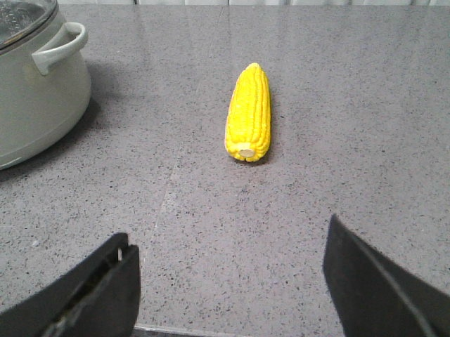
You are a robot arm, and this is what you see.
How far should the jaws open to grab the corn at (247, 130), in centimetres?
About 4.9cm.
